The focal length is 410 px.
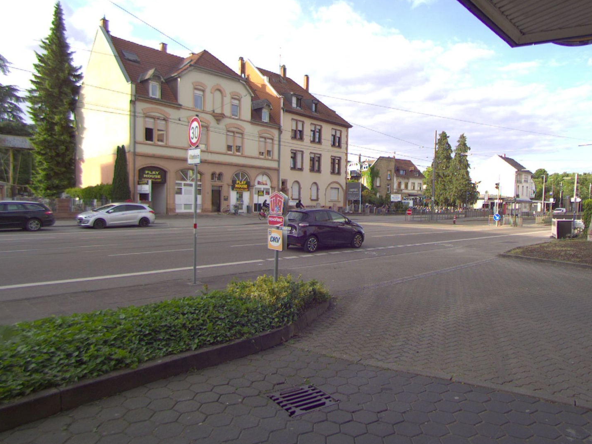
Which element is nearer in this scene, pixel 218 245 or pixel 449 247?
pixel 218 245

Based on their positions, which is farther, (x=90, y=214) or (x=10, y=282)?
(x=90, y=214)

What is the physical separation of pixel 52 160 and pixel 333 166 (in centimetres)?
3031

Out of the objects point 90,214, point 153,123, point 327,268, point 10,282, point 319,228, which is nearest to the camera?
point 10,282

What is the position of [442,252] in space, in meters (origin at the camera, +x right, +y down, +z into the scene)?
(5.42, 1.09, 14.56)

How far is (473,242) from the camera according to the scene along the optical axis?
18.0 m

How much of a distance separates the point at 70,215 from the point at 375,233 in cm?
2026

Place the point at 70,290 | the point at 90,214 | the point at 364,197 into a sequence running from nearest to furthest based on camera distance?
the point at 70,290 < the point at 90,214 < the point at 364,197

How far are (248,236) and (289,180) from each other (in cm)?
2814

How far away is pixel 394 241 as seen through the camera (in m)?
18.2

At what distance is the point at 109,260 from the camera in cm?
1153

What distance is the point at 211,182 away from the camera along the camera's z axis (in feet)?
130

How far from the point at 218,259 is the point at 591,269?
9964 millimetres

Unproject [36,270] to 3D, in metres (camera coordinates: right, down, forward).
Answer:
(-5.98, 1.08, 9.93)

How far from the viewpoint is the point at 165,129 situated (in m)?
35.8

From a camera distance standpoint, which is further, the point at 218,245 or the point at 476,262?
the point at 218,245

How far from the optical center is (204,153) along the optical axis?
38.5m

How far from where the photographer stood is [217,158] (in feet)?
129

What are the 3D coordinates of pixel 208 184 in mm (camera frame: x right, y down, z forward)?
(-8133, -3384, 39007)

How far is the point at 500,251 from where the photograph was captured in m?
13.6

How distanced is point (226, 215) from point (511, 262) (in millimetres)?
26844

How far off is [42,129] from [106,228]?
25353 mm

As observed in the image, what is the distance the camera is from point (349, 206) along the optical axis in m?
59.9
